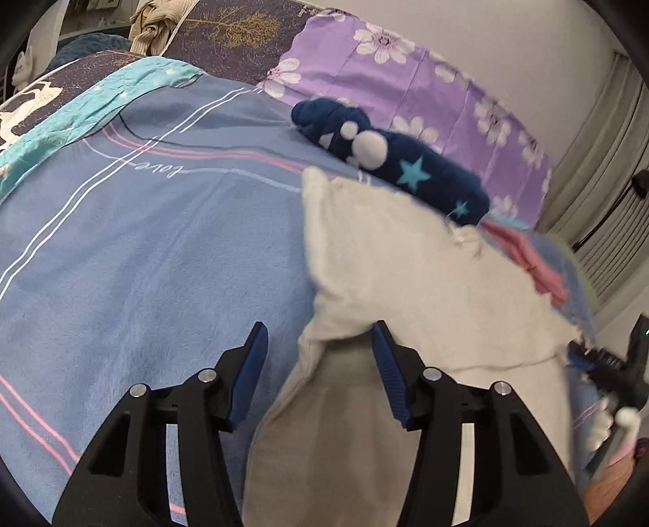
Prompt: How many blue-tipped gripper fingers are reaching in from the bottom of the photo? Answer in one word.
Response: Two

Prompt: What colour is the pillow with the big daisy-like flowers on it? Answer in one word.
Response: Purple

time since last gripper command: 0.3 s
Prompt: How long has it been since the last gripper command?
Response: 0.3 seconds

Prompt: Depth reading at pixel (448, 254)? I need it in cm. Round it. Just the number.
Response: 27

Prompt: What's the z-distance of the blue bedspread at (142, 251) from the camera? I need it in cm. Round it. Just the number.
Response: 15

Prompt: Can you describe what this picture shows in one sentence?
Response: A black gripper with blue-padded fingers is held over a bed with a blue cover, a cream cloth, patterned pillows and a dark blue item decorated with stars.

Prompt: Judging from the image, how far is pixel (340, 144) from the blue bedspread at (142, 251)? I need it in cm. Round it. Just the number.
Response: 34

